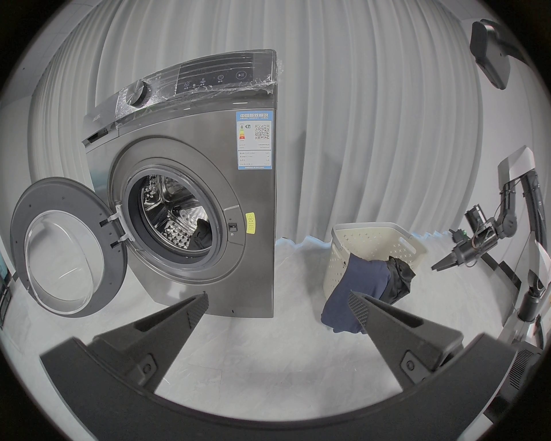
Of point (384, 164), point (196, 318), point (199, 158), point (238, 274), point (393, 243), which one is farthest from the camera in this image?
point (384, 164)

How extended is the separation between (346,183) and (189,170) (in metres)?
0.870

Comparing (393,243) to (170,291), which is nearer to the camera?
(170,291)

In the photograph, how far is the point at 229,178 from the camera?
28.8 cm

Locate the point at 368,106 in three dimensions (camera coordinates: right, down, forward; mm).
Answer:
(525, -642, 631)

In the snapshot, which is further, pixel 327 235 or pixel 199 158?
pixel 327 235

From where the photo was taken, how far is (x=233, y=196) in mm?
312

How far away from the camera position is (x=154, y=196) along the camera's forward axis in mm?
574

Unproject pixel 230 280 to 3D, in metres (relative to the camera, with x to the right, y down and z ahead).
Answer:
(-0.141, 0.186, 0.432)

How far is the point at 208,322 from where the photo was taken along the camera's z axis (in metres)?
0.531

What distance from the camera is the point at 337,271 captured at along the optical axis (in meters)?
0.529

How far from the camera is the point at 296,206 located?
931 millimetres

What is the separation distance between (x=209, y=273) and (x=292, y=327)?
40.9 centimetres

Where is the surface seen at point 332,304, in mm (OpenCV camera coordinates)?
(197, 294, 456)

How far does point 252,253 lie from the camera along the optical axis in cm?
38.0

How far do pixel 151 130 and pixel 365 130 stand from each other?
0.975 m

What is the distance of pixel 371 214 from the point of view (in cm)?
95.0

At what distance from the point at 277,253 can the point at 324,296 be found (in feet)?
1.335

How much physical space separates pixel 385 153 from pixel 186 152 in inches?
41.37

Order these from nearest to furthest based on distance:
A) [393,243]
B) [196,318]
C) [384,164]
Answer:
[196,318]
[393,243]
[384,164]

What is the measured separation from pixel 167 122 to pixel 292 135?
26.59 inches

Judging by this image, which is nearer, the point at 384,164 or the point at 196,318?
the point at 196,318

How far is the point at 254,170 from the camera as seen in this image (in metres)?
0.280
